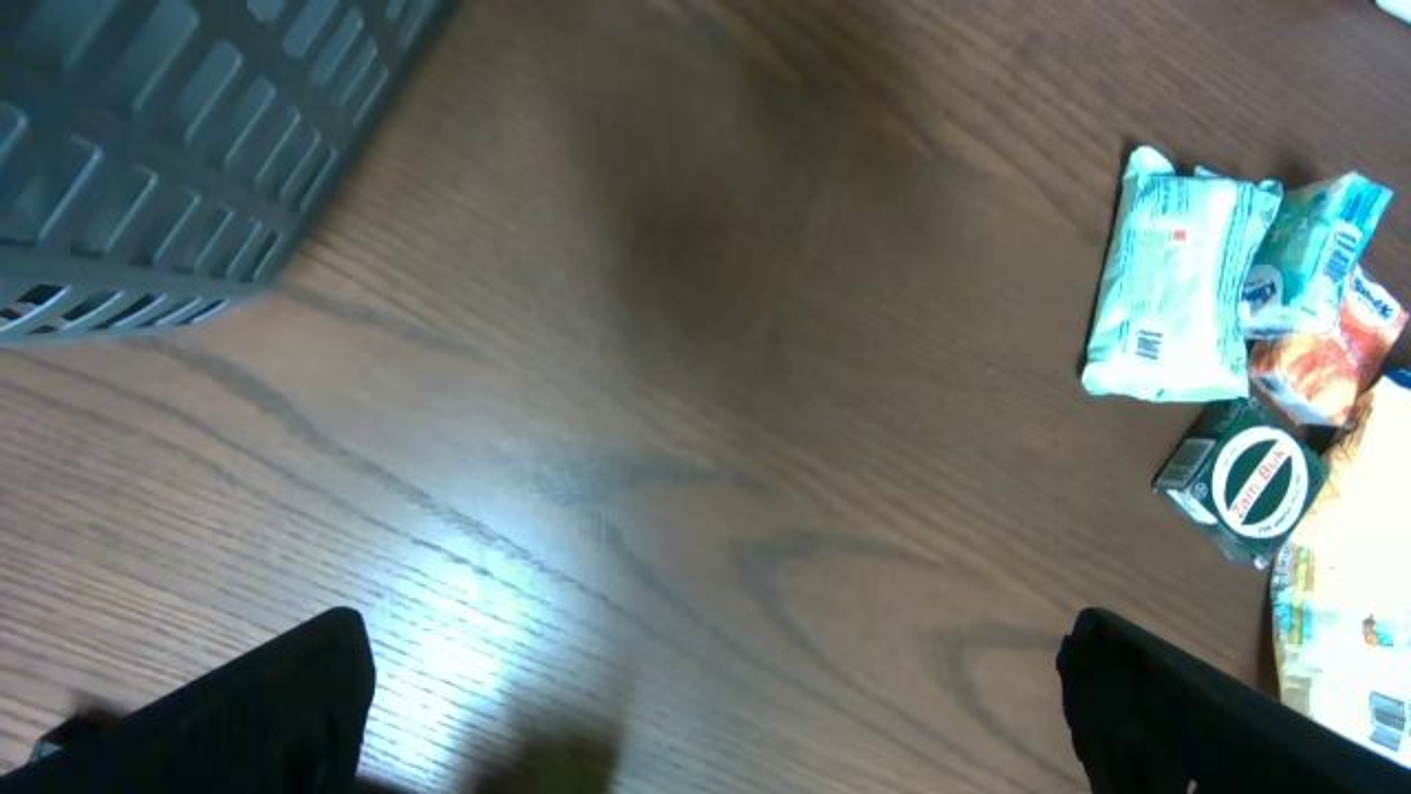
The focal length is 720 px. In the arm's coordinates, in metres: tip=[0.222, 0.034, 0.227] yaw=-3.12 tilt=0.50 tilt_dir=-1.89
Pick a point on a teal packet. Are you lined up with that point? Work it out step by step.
Teal packet: at (1330, 217)
Where the gripper would land: (618, 476)
Gap right in the image ≈ 0.326 m
Gap up in the image ≈ 0.122 m
Image right, in the arm's axes = (cos(yaw), sin(yaw)) = (cos(-3.12), sin(-3.12)) = (-1.000, -0.022)
Image up, in the arm's axes = (-sin(yaw), cos(yaw)) = (0.022, -1.000)
Move = gap right · image right + gap up · image up = 0.326 · (-1.000, -0.022) + 0.122 · (0.022, -1.000) = (-0.323, -0.129) m
Target = tip + move = (0.222, 0.034) + (-0.323, -0.129) = (-0.101, -0.095) m
Distance to move = √((-0.323)² + (-0.129)²) = 0.348 m
Lined up (within 0.02 m)? 0.348 ≥ 0.02, so no
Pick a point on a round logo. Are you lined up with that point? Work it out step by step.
Round logo: at (1262, 466)
Where the gripper would land: (618, 476)
Gap right in the image ≈ 0.320 m
Gap up in the image ≈ 0.004 m
Image right, in the arm's axes = (cos(yaw), sin(yaw)) = (cos(-3.12), sin(-3.12)) = (-1.000, -0.022)
Image up, in the arm's axes = (-sin(yaw), cos(yaw)) = (0.022, -1.000)
Move = gap right · image right + gap up · image up = 0.320 · (-1.000, -0.022) + 0.004 · (0.022, -1.000) = (-0.320, -0.011) m
Target = tip + move = (0.222, 0.034) + (-0.320, -0.011) = (-0.098, 0.023) m
Distance to move = √((-0.320)² + (-0.011)²) = 0.320 m
Lined up (within 0.02 m)? 0.320 ≥ 0.02, so no
